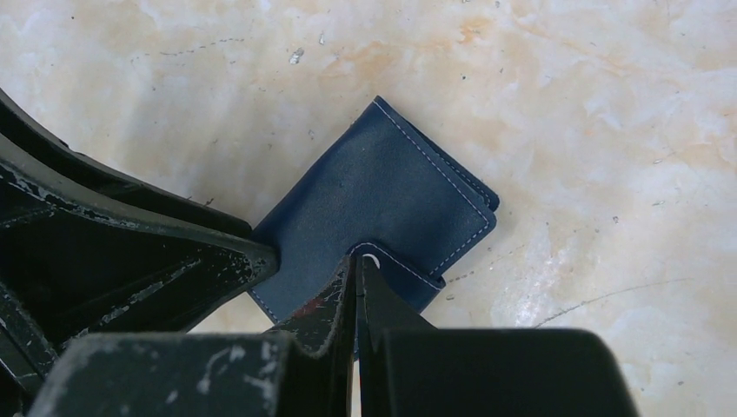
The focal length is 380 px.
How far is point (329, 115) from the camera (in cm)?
18.4
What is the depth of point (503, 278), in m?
0.168
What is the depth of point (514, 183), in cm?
16.8
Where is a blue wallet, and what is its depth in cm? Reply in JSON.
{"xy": [388, 203], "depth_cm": 16.3}
